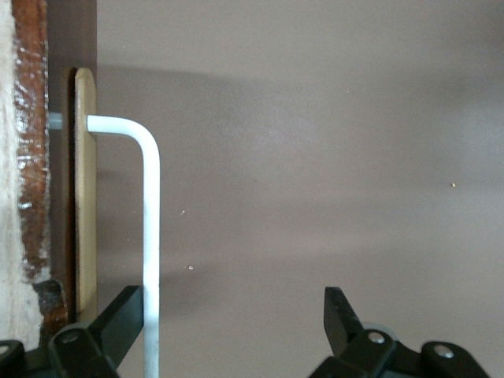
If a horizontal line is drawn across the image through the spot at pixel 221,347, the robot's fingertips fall above it.
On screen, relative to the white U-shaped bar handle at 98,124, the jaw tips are lower.
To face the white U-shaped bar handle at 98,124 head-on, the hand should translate 6.0 cm to the left and 9.5 cm up.
